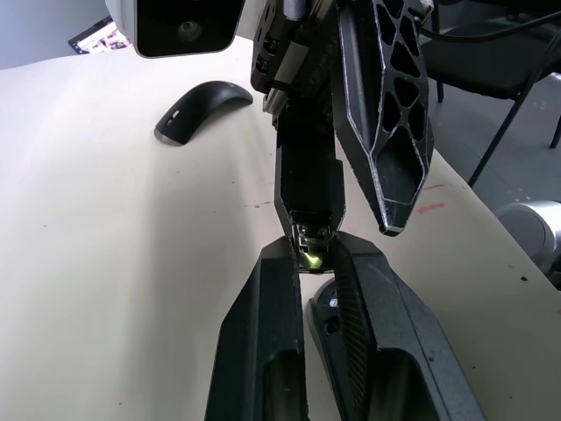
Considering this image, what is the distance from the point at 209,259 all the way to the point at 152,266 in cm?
4.2

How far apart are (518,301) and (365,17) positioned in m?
0.182

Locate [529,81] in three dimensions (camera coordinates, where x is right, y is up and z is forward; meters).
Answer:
(0.800, 0.417, 1.089)

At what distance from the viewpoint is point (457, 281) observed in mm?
204

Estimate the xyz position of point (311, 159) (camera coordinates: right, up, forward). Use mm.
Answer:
(12, 20, 135)

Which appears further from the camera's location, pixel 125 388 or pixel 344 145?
pixel 125 388

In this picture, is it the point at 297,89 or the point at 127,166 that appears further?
the point at 127,166

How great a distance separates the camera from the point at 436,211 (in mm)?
244

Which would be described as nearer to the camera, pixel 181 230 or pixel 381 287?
pixel 381 287

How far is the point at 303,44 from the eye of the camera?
114 mm

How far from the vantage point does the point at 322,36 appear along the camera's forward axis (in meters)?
0.110

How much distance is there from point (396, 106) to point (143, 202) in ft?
0.853

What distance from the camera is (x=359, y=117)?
0.081 meters

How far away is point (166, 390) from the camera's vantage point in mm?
182

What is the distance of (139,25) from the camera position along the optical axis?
0.112 meters

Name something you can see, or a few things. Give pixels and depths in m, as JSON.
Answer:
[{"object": "receiver", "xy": [308, 248], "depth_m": 0.104}]

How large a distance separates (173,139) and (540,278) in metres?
0.317

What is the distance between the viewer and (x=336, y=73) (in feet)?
0.295
